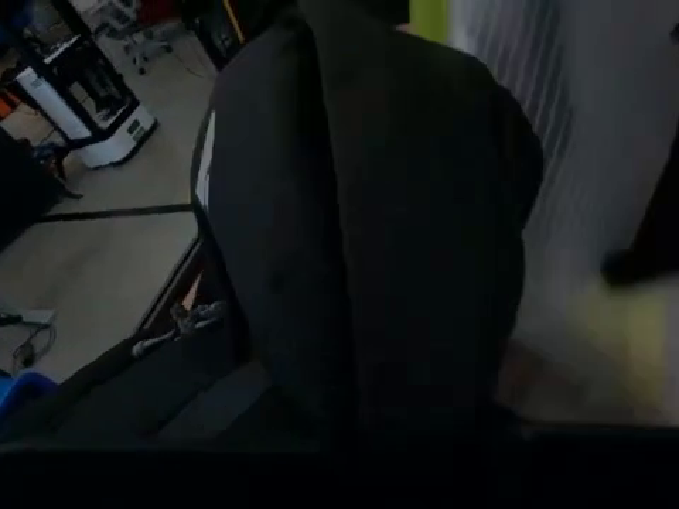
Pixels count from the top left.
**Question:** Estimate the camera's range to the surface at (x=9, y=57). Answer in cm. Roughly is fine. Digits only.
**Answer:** 291

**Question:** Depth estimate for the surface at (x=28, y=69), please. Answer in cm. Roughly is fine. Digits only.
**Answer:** 276

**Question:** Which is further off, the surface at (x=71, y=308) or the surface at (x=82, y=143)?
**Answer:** surface at (x=82, y=143)

